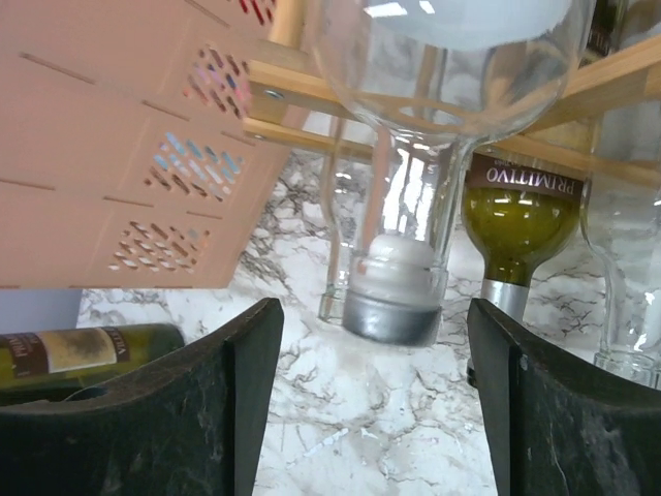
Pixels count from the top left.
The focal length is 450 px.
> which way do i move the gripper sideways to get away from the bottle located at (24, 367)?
Right.
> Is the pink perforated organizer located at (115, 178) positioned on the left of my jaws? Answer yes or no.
Yes.
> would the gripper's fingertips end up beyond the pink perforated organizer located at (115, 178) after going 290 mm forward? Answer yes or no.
Yes.
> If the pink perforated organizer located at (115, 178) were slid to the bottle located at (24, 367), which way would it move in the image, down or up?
Down.
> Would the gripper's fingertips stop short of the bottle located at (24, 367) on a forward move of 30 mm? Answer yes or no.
Yes.
